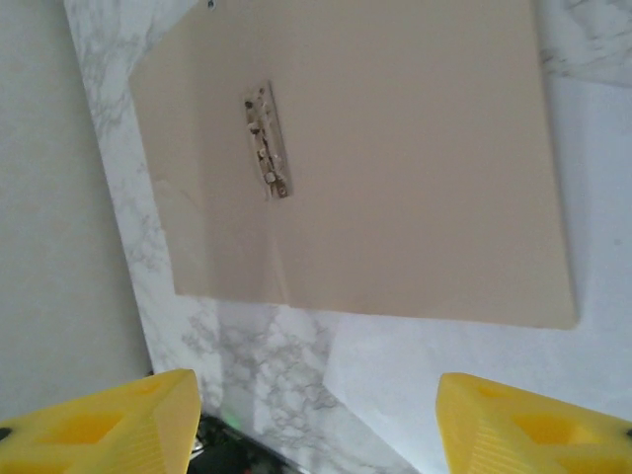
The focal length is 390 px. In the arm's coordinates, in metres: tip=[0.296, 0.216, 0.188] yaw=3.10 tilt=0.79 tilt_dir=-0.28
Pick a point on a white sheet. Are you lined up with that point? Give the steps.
White sheet: at (387, 360)
Going straight down, the gripper lands at: (541, 248)
Error right in the picture ≈ -0.097 m
Error up in the picture ≈ -0.114 m
Picture right, in the arm's axes = (cos(yaw), sin(yaw)) = (cos(3.10), sin(3.10)) = (-0.999, 0.042)
Picture up, in the arm's axes = (-sin(yaw), cos(yaw)) = (-0.042, -0.999)
Move = error right × picture right + error up × picture up = -0.097 × (-0.999, 0.042) + (-0.114) × (-0.042, -0.999) = (0.102, 0.110) m
Goal = tip + move = (0.296, 0.216) + (0.102, 0.110) = (0.398, 0.326) m
Distance to move = √(0.102² + 0.110²) = 0.150 m
Lined up (within 0.02 m)? 0.150 ≥ 0.02, so no
